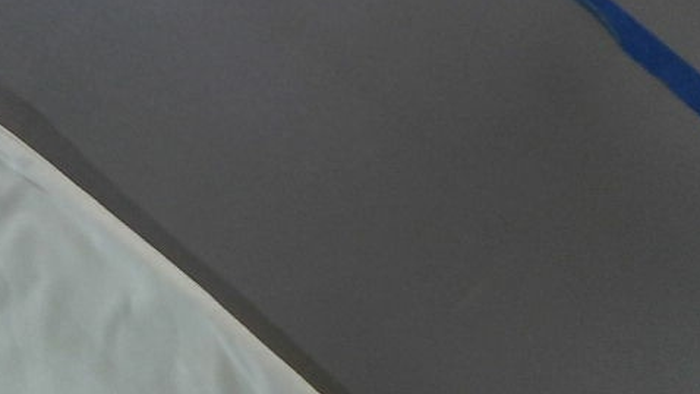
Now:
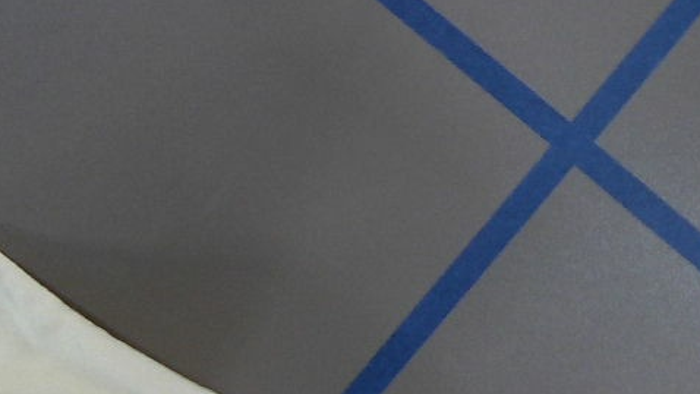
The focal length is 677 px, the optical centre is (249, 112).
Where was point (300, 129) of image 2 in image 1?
[575, 224]
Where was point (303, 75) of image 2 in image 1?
[581, 166]
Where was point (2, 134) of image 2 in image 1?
[253, 200]
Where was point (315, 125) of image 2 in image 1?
[592, 221]
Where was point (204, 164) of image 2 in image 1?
[465, 252]
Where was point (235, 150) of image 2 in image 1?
[500, 240]
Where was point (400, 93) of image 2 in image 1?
[692, 194]
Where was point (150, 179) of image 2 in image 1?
[404, 262]
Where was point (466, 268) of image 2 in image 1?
out of view
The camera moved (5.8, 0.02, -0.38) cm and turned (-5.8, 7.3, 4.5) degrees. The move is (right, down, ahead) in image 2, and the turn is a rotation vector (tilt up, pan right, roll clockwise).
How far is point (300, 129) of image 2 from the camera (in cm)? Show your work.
Same point in image 1: (575, 224)
Lens distortion: small
Corrected for the turn = (575, 224) rotated by (5.8, -7.3, -4.5) degrees = (476, 130)
Parallax in x = 476 - 300 = 176 px
Pixels from centre = 476 - 249 = 227 px
Depth = (focal length * move right - pixels from centre * move ahead) / parallax = (677 * 5.8 - 227 * (-0.38)) / 176 = (3926.6 - (-86.26)) / 176 = 4012.86 / 176 = 22.8 cm
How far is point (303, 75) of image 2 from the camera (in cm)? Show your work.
Same point in image 1: (581, 166)
Lens distortion: small
Corrected for the turn = (581, 166) rotated by (5.8, -7.3, -4.5) degrees = (480, 75)
Parallax in x = 480 - 303 = 177 px
Pixels from centre = 480 - 249 = 231 px
Depth = (focal length * move right - pixels from centre * move ahead) / parallax = (677 * 5.8 - 231 * (-0.38)) / 177 = (3926.6 - (-87.78)) / 177 = 4014.38 / 177 = 22.7 cm
